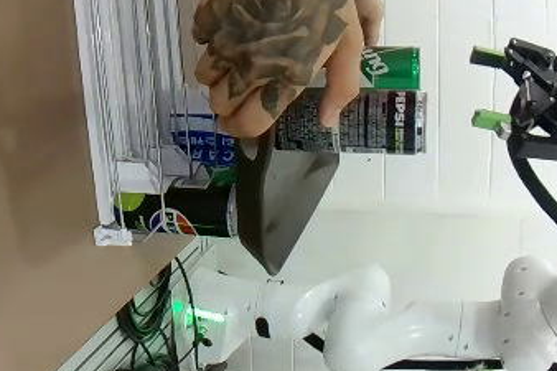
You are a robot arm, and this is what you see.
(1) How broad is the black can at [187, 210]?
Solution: roughly 4.7 cm
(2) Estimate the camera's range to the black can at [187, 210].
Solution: 56.9 cm from the camera.
